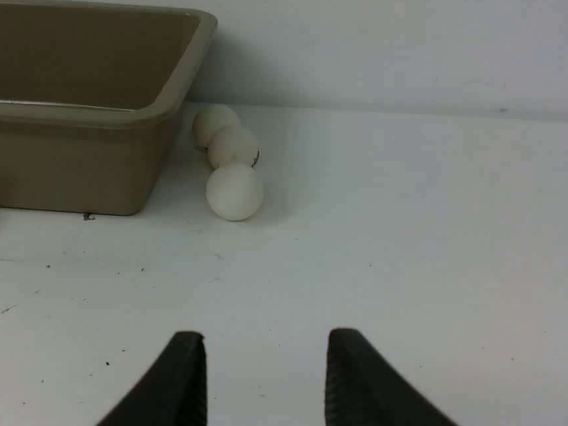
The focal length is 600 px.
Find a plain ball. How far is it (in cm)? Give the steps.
Position in the image: (216, 117)
Endpoints: (194, 136), (230, 109)
Size in the image = sqrt((230 - 194)^2 + (136 - 109)^2) = 45 px
Physical size: about 3.7 cm
Depth = focal length * physical size / size in the image = 600 * 3.7 / 45 = 49.3 cm
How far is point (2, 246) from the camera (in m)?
0.396
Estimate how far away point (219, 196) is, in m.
0.406
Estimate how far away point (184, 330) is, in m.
0.335
